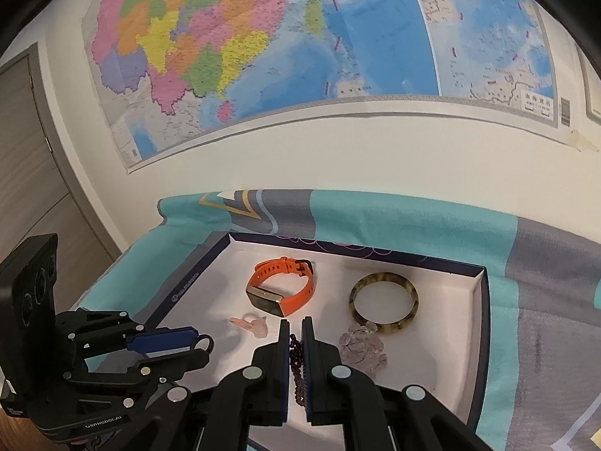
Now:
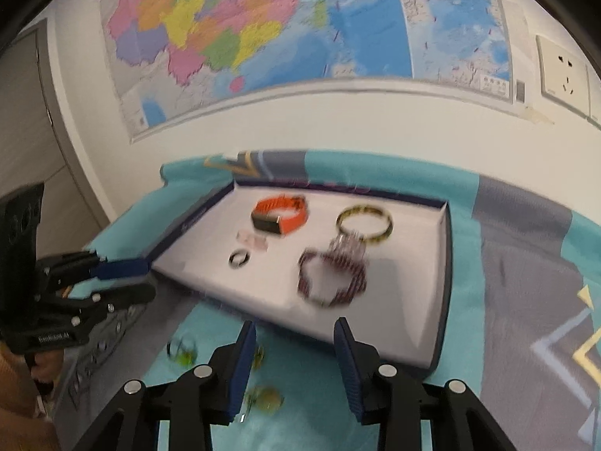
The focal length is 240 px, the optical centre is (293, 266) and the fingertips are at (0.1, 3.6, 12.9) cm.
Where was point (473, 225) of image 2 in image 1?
[510, 290]
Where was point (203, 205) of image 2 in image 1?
[194, 269]
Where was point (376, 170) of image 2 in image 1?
[396, 215]
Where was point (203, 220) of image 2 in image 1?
[194, 290]
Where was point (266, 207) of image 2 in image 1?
[265, 273]
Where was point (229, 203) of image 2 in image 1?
[224, 264]
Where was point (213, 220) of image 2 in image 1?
[207, 289]
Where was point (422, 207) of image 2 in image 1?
[453, 274]
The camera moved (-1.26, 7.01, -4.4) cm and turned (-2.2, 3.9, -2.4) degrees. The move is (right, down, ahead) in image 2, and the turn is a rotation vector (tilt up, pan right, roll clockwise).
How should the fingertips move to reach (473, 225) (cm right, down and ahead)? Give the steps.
Match in image 1: (510, 290)
Lens distortion: too large to triangulate
Depth ≈ 21.2 cm
Right of the camera ≈ 20.4 cm
Down from the camera ≈ -4.6 cm
From the fingertips = (right, down, depth) - fingertips = (20.4, -4.6, 21.2) - (0.1, 3.6, 12.9) = (20.3, -8.2, 8.3) cm
Between the fingers? no
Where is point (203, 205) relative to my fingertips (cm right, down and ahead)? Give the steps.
Match in image 1: (194, 269)
Lens distortion: too large to triangulate
Depth ≈ 30.8 cm
Right of the camera ≈ -12.4 cm
Down from the camera ≈ -8.4 cm
From the fingertips = (right, down, depth) - fingertips = (-12.4, -8.4, 30.8) - (0.1, 3.6, 12.9) = (-12.5, -12.0, 17.9) cm
Between the fingers? no
